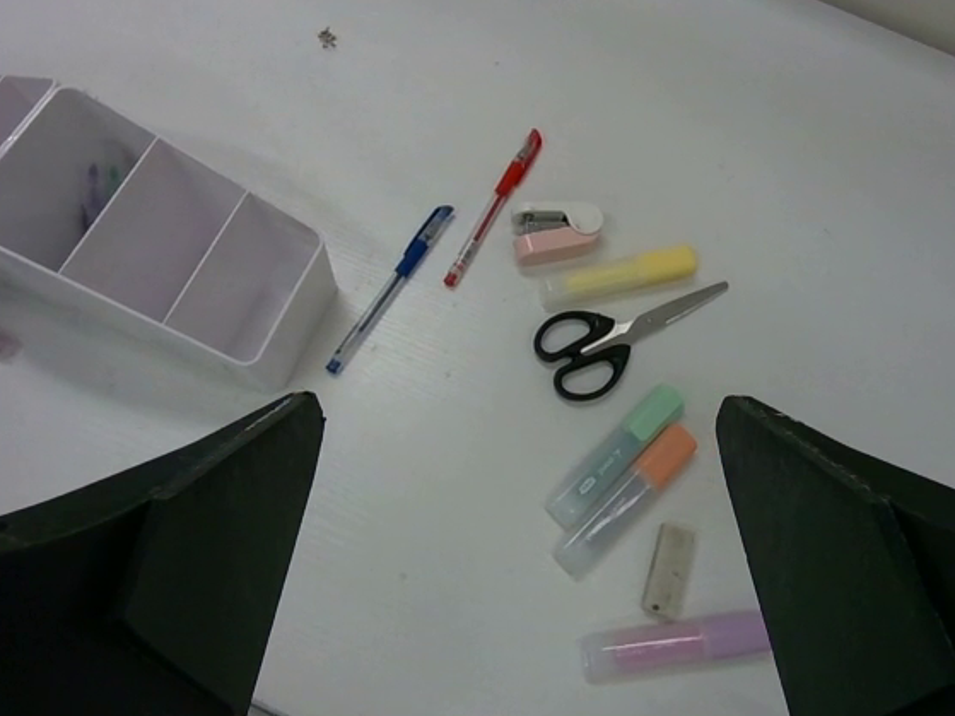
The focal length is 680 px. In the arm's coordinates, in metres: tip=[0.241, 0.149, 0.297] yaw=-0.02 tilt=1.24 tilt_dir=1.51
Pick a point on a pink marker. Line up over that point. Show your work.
Pink marker: pixel (626, 651)
Going straight down, the gripper lands at: (472, 522)
Offset right in the picture ≈ 0.095 m
Offset up in the picture ≈ -0.074 m
Picture right, in the arm's axes = (cos(yaw), sin(yaw)) = (cos(-0.02), sin(-0.02)) = (1.000, -0.020)
Picture up, in the arm's axes = (-sin(yaw), cos(yaw)) = (0.020, 1.000)
Move = offset right · picture right + offset up · picture up = 0.095 · (1.000, -0.020) + (-0.074) · (0.020, 1.000) = (0.094, -0.076) m
Target = tip + move = (0.241, 0.149) + (0.094, -0.076) = (0.335, 0.073) m
Length of the move = √(0.094² + (-0.076)²) = 0.121 m
Lined up already (within 0.02 m)? 0.121 ≥ 0.02, so no
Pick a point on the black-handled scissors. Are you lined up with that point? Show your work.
Black-handled scissors: pixel (607, 344)
Going straight down, the gripper lands at: (472, 522)
Offset right in the picture ≈ 0.091 m
Offset up in the picture ≈ 0.120 m
Picture right, in the arm's axes = (cos(yaw), sin(yaw)) = (cos(-0.02), sin(-0.02)) = (1.000, -0.020)
Picture up, in the arm's axes = (-sin(yaw), cos(yaw)) = (0.020, 1.000)
Move = offset right · picture right + offset up · picture up = 0.091 · (1.000, -0.020) + 0.120 · (0.020, 1.000) = (0.093, 0.118) m
Target = tip + move = (0.241, 0.149) + (0.093, 0.118) = (0.334, 0.267) m
Length of the move = √(0.093² + 0.118²) = 0.150 m
Lined up (within 0.02 m)? 0.150 ≥ 0.02, so no
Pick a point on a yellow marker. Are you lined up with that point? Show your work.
Yellow marker: pixel (667, 265)
Going straight down, the gripper lands at: (472, 522)
Offset right in the picture ≈ 0.135 m
Offset up in the picture ≈ 0.178 m
Picture right, in the arm's axes = (cos(yaw), sin(yaw)) = (cos(-0.02), sin(-0.02)) = (1.000, -0.020)
Picture up, in the arm's axes = (-sin(yaw), cos(yaw)) = (0.020, 1.000)
Move = offset right · picture right + offset up · picture up = 0.135 · (1.000, -0.020) + 0.178 · (0.020, 1.000) = (0.139, 0.175) m
Target = tip + move = (0.241, 0.149) + (0.139, 0.175) = (0.380, 0.324) m
Length of the move = √(0.139² + 0.175²) = 0.223 m
Lined up (within 0.02 m)? 0.223 ≥ 0.02, so no
